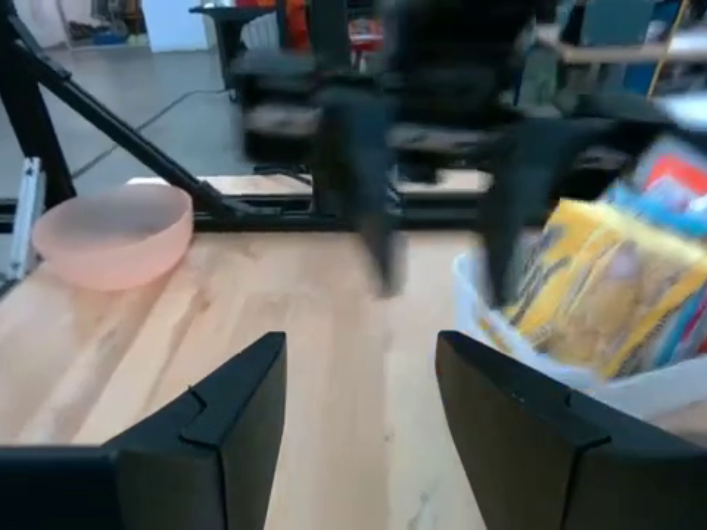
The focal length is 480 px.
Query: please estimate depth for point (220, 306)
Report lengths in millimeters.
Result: 476 millimetres.
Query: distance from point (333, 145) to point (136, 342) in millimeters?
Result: 328 millimetres.
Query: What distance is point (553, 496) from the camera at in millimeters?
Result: 66 millimetres.
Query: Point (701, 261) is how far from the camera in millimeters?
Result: 305 millimetres.
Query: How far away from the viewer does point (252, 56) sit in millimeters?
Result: 195 millimetres.
